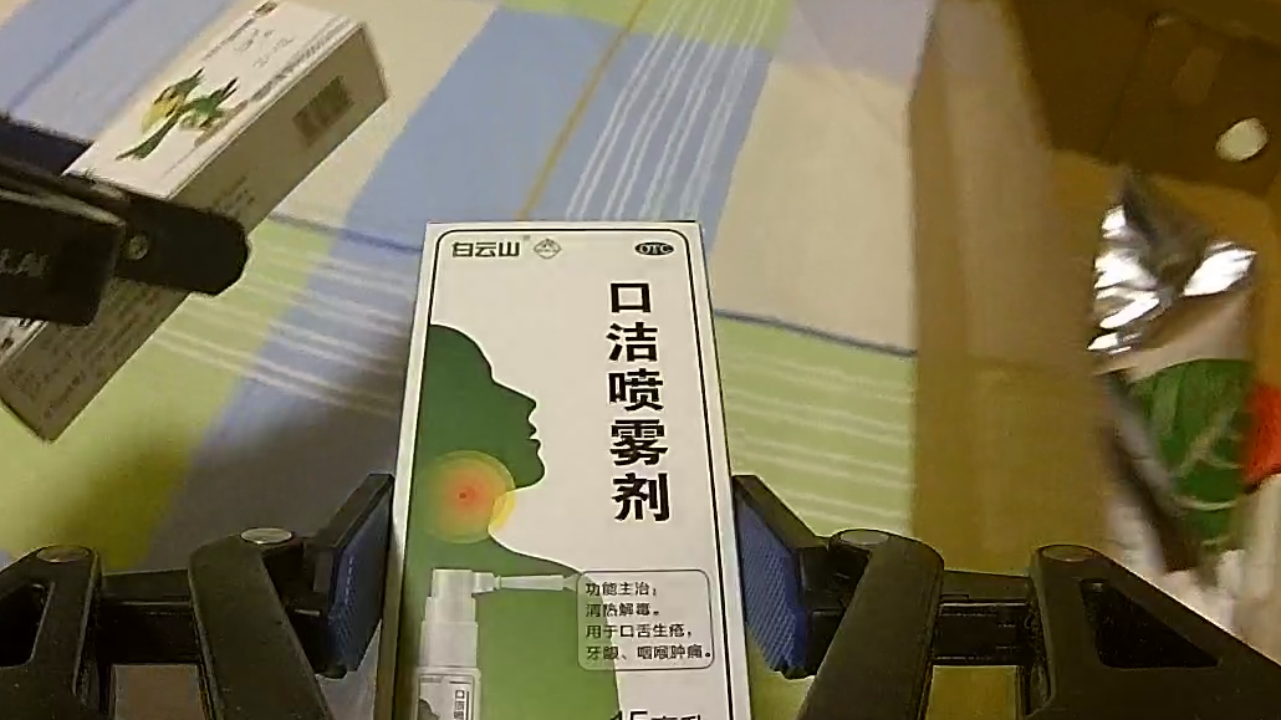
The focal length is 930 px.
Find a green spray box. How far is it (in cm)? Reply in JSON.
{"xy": [562, 588], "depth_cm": 12.2}
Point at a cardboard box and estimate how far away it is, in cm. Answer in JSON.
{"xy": [271, 83], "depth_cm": 20.7}
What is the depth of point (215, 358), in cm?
31.9
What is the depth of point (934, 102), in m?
0.347
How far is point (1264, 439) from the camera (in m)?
0.263
